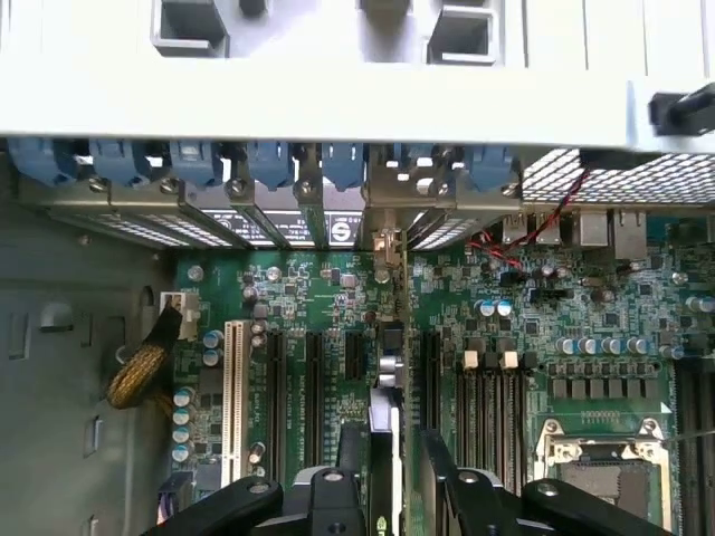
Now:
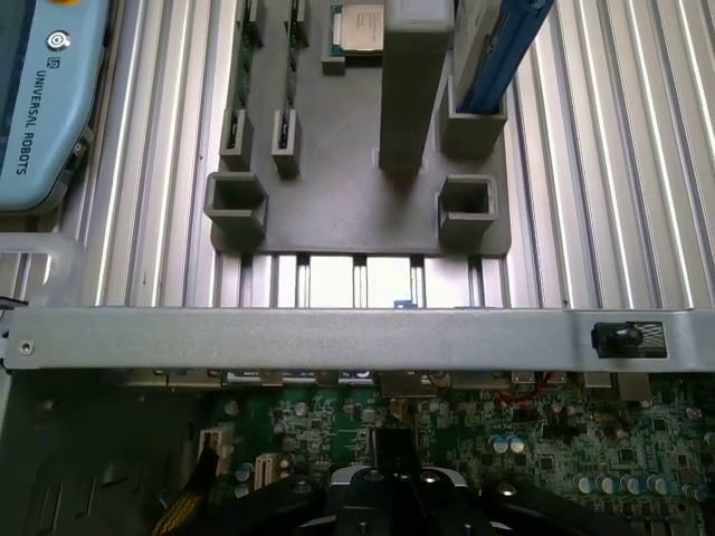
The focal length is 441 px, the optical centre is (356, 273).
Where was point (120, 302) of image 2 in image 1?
hidden
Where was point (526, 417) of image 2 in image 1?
[515, 279]
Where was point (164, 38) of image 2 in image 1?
out of view
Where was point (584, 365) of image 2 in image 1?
[639, 143]
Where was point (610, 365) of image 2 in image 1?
[668, 144]
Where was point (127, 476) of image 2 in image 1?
[74, 326]
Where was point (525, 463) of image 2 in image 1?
[510, 328]
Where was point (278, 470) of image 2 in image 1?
[250, 336]
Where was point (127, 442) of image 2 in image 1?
[70, 288]
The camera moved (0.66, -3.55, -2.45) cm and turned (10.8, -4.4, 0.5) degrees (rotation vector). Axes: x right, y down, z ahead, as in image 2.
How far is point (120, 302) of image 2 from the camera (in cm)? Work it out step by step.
Same point in image 1: hidden, so can't triangulate
Depth by eye ≈ 30.2 cm
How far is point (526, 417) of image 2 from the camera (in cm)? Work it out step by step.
Same point in image 1: (515, 279)
Lens distortion: small
Without the rotation = (515, 279) rotated by (-10.8, 4.4, -0.5) degrees = (559, 363)
Disparity in y = 363 - 417 = -54 px
Pixels from centre = 363 - 273 = 90 px
Depth = (focal length * move down - pixels from centre * move ahead) / disparity = (441 * (-3.55) - 90 * (-2.45)) / (-54) = (-1565.55 - (-220.5)) / (-54) = -1345.05 / (-54) = 24.9 cm
